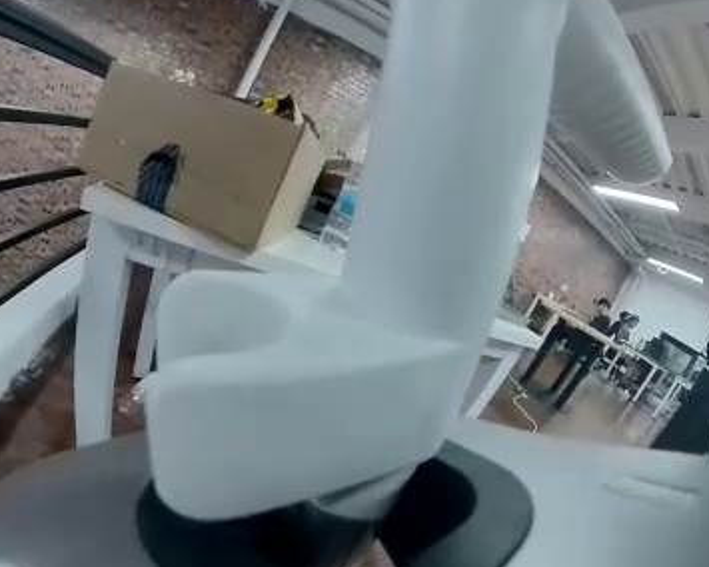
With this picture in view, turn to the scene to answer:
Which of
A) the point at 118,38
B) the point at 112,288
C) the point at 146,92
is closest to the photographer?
the point at 146,92

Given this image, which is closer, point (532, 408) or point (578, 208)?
point (532, 408)

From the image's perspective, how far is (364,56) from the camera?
8.826ft

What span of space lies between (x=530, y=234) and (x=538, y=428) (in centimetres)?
326.2

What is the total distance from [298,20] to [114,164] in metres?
3.28

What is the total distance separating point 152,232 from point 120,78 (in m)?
0.18

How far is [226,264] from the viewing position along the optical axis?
13.67 inches

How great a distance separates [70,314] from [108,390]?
887 mm

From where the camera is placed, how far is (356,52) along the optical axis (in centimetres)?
265.2

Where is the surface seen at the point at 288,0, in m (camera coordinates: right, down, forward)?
(-0.583, -2.728, 2.149)

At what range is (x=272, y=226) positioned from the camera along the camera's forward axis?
314 millimetres

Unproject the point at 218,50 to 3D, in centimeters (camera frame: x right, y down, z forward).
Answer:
(-129.4, -226.3, 225.5)

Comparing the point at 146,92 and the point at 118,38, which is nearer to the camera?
the point at 146,92

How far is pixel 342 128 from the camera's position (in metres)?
2.94

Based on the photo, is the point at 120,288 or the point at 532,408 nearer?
the point at 120,288

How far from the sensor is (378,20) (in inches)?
91.96

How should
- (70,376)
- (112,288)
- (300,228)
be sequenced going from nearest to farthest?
1. (112,288)
2. (300,228)
3. (70,376)

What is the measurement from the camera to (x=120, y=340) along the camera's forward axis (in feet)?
3.18

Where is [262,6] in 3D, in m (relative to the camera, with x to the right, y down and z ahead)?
(-0.862, -2.740, 2.191)

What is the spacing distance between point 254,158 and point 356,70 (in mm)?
3260

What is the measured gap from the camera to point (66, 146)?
2.04 m

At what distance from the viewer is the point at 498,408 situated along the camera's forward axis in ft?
6.43

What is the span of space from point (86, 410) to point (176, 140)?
439 mm
